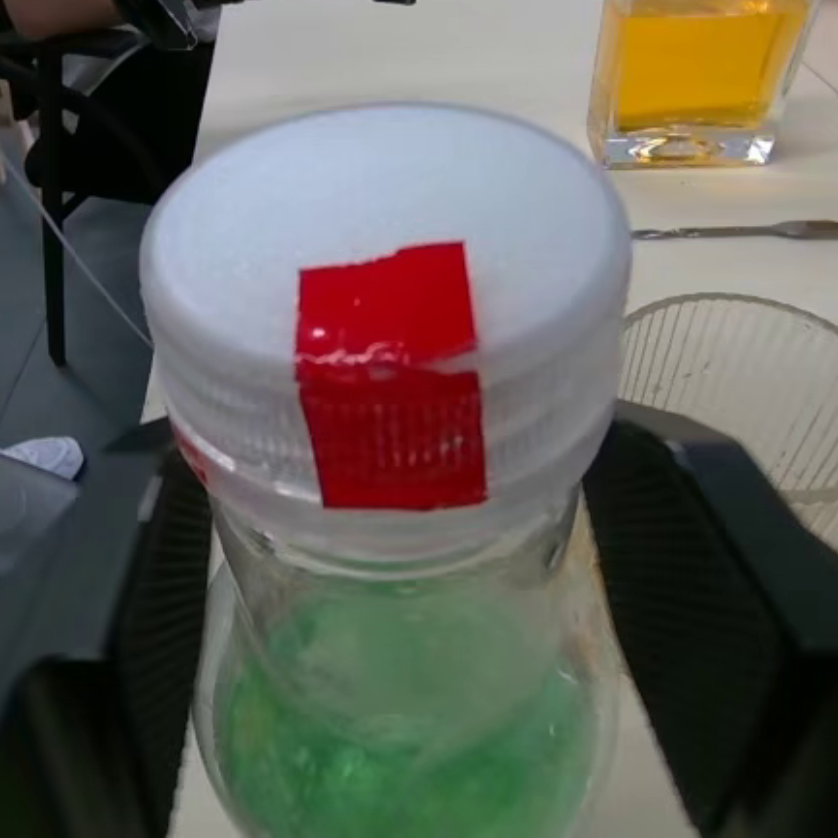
For my lab report, what is the width of the white cap at (351, 184), in cm? Leave out the unit.
Answer:
4.0
How far away does the long metal stirring spoon at (811, 229) sit from the point where this was shot, in cm? Leave out the unit.
Answer:
36.3
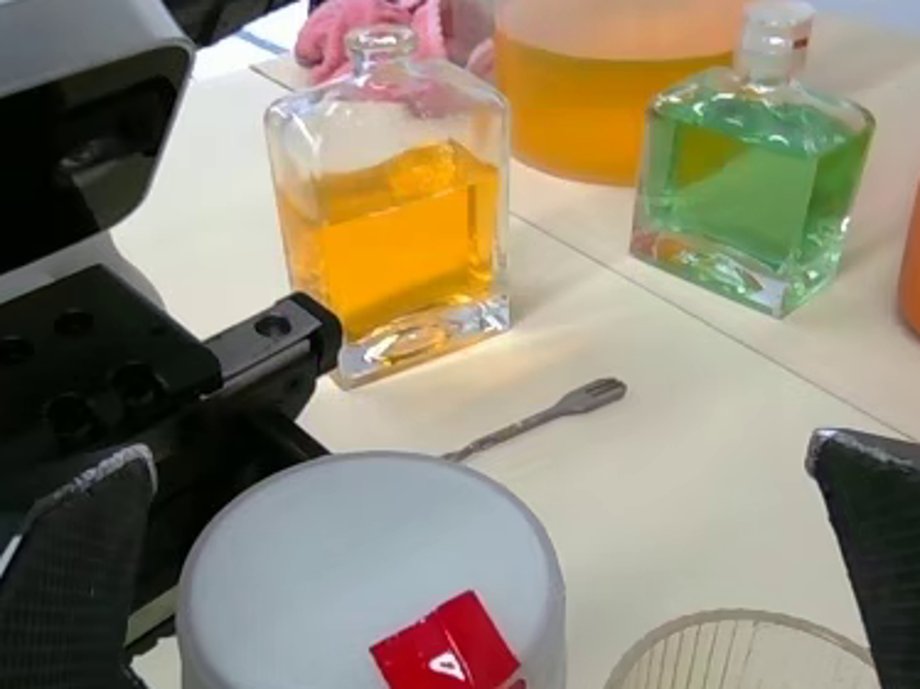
For my lab report, what is the width of the bottle at (758, 156), in cm? Leave out the unit.
Answer:
9.7
How far away does the white cap at (335, 557) sit from the point where this was shot, in cm? Leave out the unit.
Answer:
10.4
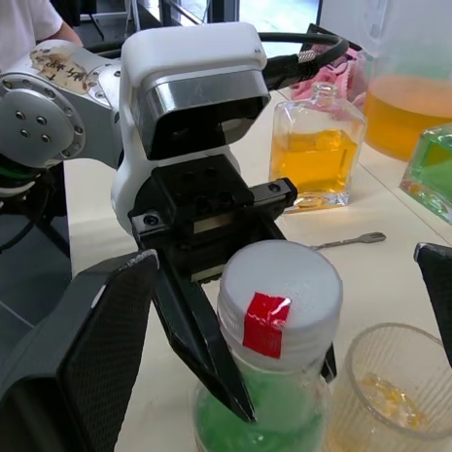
How far away does the white cap at (273, 267) sit from the point where this was shot, in cm? Leave out the unit.
Answer:
12.6
